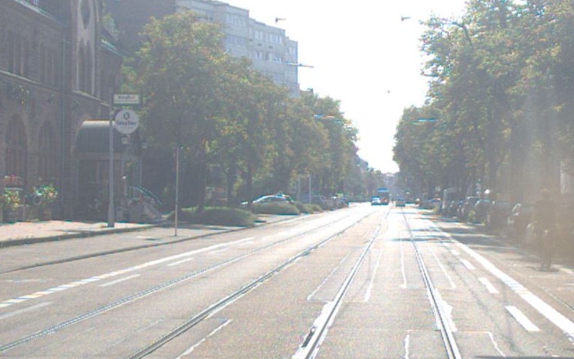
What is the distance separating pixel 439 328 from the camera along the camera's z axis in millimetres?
13842

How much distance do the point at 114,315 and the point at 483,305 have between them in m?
5.03

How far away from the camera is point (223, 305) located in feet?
56.2

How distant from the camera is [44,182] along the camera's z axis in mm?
50644

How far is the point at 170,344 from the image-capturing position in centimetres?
1272

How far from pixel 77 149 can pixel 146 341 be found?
136 feet

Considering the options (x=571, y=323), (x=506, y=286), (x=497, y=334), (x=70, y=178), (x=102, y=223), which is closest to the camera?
(x=497, y=334)

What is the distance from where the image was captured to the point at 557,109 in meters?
37.5

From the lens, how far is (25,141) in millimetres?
48280

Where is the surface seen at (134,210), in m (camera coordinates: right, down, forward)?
(-6.62, 1.32, 53.83)

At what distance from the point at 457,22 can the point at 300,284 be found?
39.3 meters

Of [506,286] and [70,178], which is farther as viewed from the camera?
[70,178]

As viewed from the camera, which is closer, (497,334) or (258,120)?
(497,334)

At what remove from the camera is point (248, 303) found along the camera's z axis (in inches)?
669

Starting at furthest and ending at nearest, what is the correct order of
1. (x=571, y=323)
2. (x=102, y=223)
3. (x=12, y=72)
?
(x=102, y=223) > (x=12, y=72) > (x=571, y=323)

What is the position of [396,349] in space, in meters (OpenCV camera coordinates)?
(1.10, 1.62, 11.94)

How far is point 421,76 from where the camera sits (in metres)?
68.3

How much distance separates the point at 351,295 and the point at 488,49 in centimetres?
3744

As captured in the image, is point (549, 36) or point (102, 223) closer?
point (549, 36)

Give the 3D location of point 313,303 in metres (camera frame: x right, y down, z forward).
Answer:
(0.38, 1.67, 16.96)

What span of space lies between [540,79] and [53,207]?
23.7m

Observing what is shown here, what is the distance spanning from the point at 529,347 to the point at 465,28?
146 feet

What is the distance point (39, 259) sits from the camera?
1131 inches
